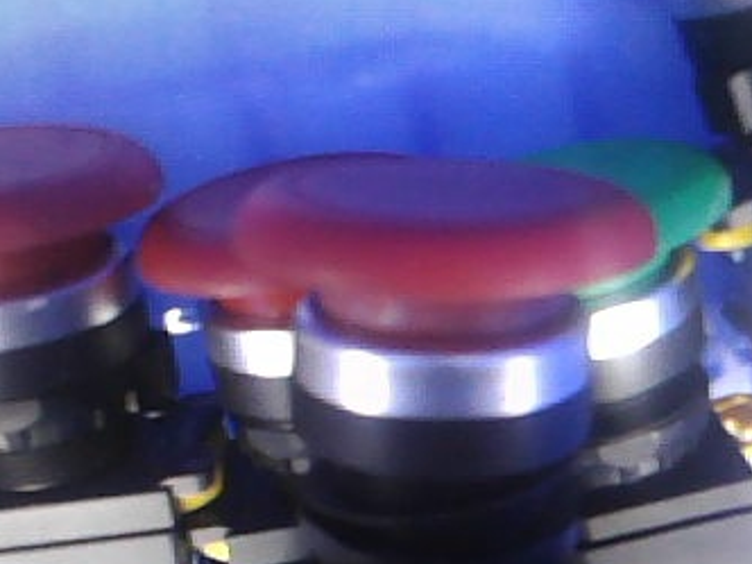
Can you tell me whether the red button or the green cap is closer to the camera?
1. the green cap
2. the red button
=> 2
how long is the thing, the red button
1. 7cm
2. 2cm
3. 4cm
4. 12cm
=> 3
